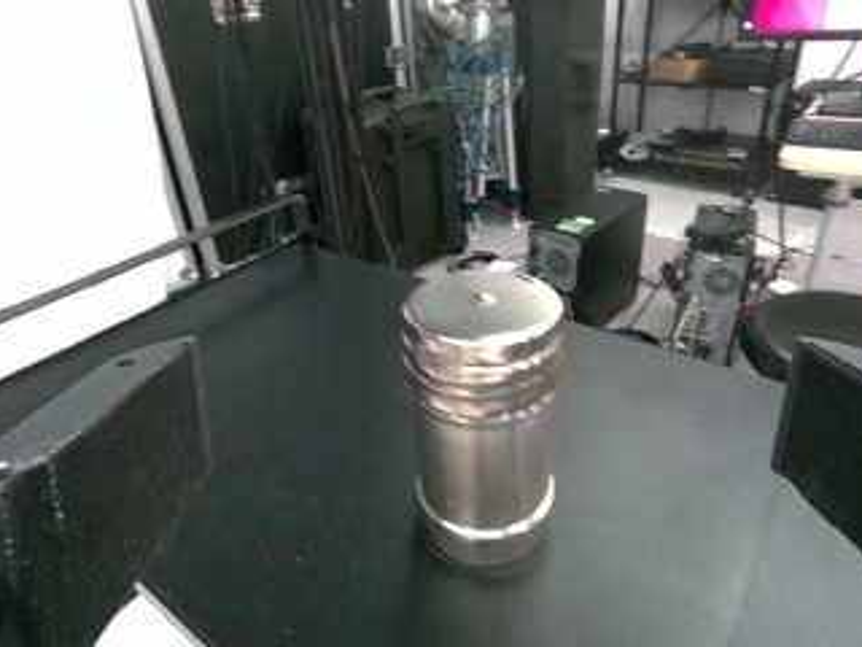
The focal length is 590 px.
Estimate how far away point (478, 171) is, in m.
2.276
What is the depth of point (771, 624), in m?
0.154
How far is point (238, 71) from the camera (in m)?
1.810
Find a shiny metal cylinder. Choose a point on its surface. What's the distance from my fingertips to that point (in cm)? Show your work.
Where the fingertips would meet: pixel (482, 356), depth ≈ 11.2 cm
Shiny metal cylinder: pixel (480, 335), depth ≈ 13.8 cm
Forward = object depth - fingertip depth = 13.8 - 11.2 = 2.6 cm
Right of the fingertips ≈ 0.2 cm
Down from the fingertips ≈ -0.3 cm
Straight-line distance = sqrt(forward^2 + right^2 + down^2) = sqrt(2.6^2 + 0.2^2 + (-0.3)^2) = 2.6 cm
